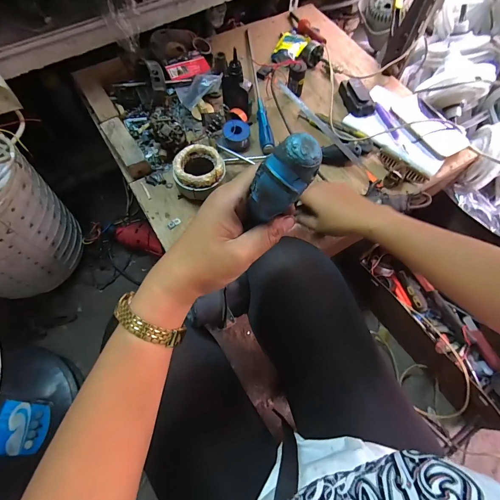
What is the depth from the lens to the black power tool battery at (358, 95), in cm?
64.4
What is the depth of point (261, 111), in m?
0.650
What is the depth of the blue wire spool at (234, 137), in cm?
60.1
